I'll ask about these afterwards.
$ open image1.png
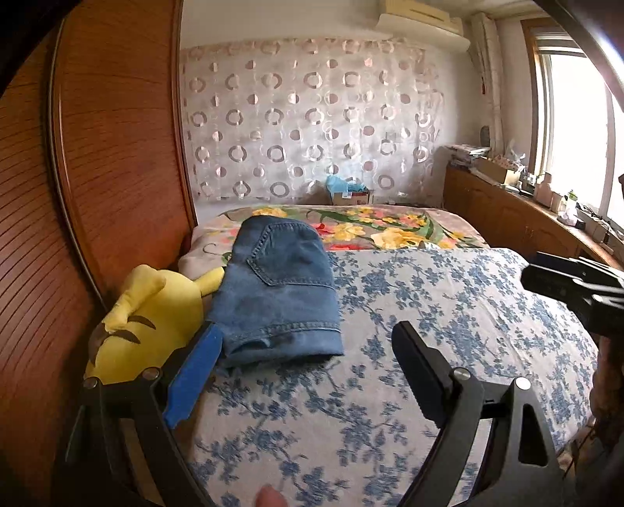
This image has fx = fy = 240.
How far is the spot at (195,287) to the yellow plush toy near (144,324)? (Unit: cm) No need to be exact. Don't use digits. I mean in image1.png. twenty centimetres
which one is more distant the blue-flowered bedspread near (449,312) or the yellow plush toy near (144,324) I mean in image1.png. the yellow plush toy
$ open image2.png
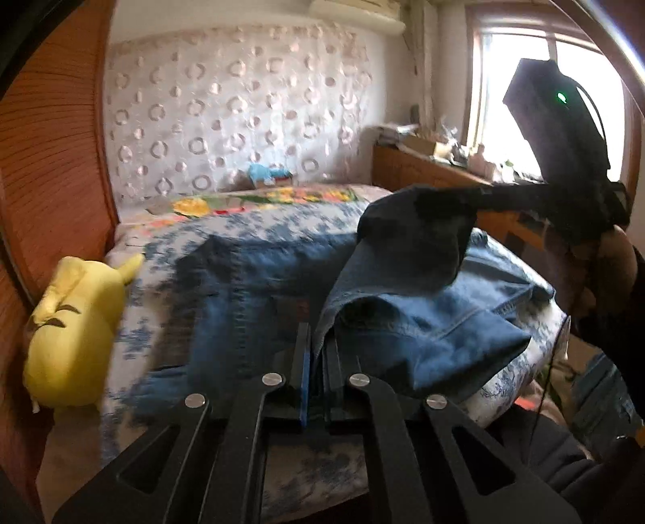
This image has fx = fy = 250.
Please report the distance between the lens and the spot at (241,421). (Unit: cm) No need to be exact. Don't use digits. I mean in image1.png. twenty centimetres
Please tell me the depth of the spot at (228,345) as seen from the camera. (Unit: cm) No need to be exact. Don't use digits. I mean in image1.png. twenty-three centimetres
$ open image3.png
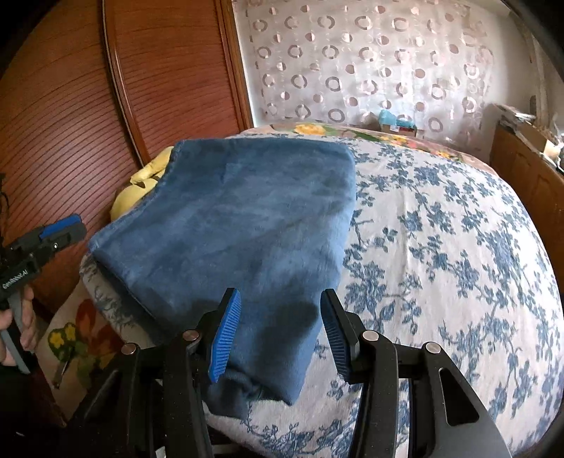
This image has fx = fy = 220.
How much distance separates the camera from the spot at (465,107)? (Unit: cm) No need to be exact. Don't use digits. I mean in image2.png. one hundred forty-four centimetres
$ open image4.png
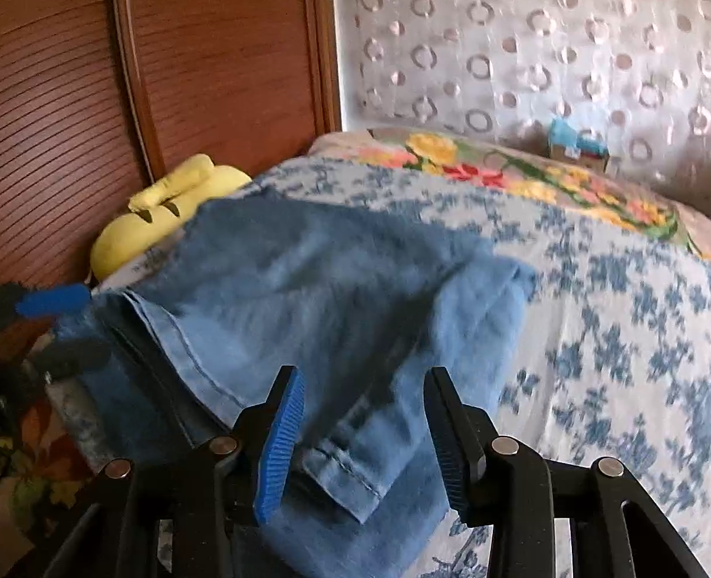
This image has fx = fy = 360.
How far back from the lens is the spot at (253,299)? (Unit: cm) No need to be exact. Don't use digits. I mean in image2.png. twenty-four centimetres
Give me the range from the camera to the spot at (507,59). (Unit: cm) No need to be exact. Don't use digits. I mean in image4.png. one hundred fifty-five centimetres
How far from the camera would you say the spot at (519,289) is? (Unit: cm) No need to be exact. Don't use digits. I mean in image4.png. twenty-eight centimetres
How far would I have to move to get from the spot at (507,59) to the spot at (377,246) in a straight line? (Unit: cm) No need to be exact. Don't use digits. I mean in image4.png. one hundred eighty-eight centimetres
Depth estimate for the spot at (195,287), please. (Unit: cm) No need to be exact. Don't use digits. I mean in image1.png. fifty-eight centimetres
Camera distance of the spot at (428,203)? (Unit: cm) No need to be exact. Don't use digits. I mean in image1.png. two hundred seven centimetres
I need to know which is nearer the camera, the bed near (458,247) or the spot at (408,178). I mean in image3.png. the bed near (458,247)
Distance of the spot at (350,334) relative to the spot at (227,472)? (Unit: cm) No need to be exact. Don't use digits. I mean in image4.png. eighteen centimetres
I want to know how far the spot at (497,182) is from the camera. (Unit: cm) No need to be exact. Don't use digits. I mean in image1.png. one hundred thirty-three centimetres
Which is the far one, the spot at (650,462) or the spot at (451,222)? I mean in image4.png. the spot at (451,222)
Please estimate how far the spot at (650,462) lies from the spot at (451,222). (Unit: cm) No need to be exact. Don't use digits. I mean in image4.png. thirty-two centimetres
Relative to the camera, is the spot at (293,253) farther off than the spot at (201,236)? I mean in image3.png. no
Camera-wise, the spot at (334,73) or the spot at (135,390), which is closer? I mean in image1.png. the spot at (135,390)
